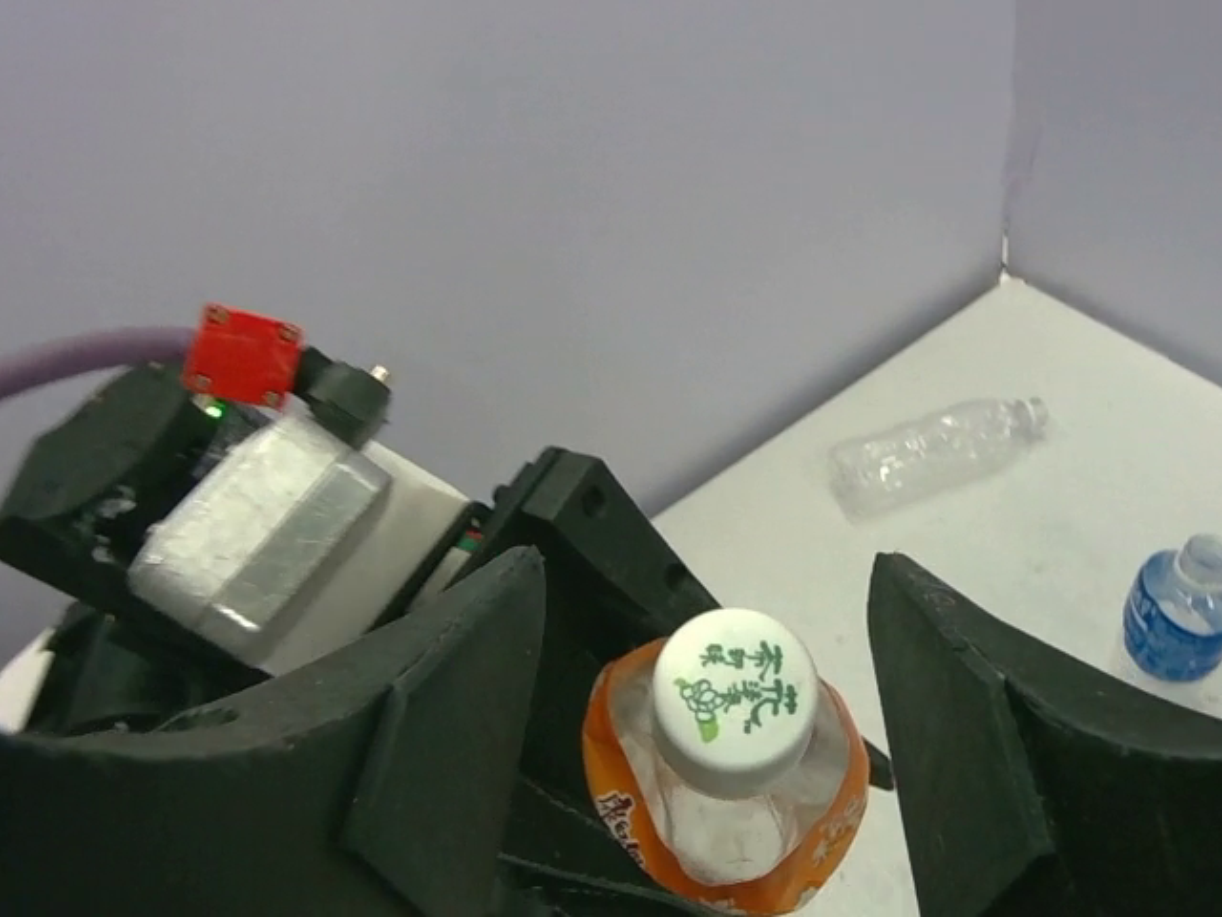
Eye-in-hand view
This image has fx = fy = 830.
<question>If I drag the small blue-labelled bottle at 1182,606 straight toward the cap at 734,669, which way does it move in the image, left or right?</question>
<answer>left</answer>
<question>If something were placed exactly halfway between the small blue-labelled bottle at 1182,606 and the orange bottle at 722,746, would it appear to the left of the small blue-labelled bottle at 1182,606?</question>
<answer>yes</answer>
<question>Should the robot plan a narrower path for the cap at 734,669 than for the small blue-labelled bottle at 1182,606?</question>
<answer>yes</answer>
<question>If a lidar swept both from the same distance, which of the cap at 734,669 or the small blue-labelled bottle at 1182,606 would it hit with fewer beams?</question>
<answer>the cap</answer>
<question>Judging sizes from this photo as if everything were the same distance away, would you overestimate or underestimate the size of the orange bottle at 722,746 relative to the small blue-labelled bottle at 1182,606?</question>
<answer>overestimate</answer>
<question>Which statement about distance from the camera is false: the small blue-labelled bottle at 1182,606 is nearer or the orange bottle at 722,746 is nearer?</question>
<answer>the small blue-labelled bottle is nearer</answer>
